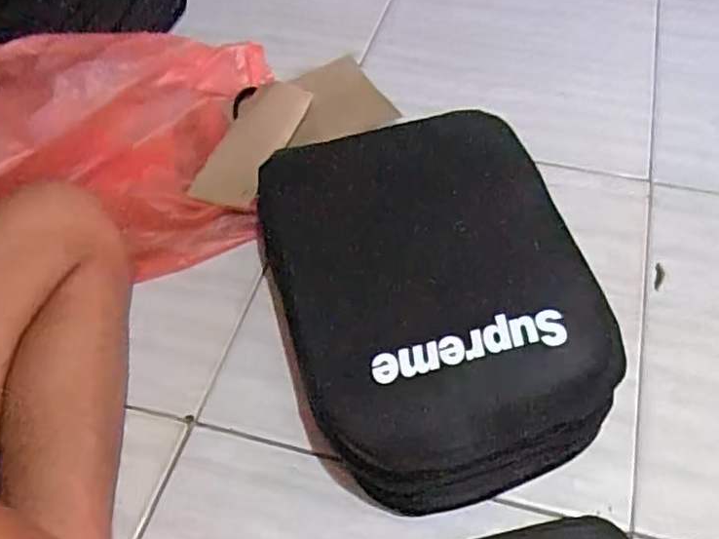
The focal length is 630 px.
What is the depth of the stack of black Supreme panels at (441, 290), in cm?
60.6
